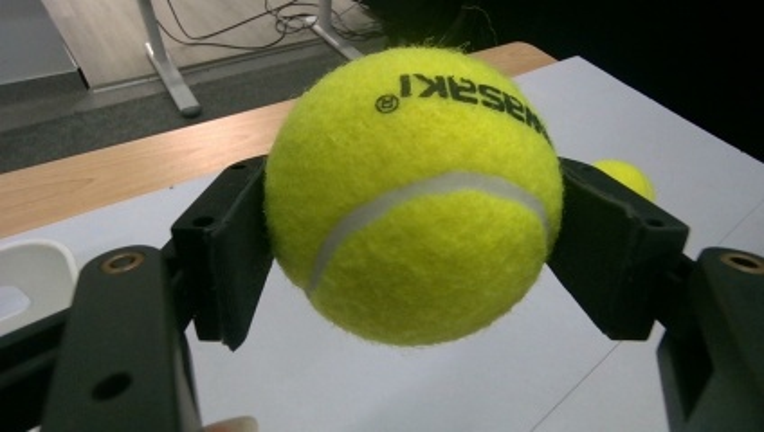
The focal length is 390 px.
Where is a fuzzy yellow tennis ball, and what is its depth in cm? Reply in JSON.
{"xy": [415, 179], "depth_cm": 7.1}
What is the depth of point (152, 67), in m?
1.63
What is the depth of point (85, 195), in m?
0.34
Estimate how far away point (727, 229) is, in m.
0.39
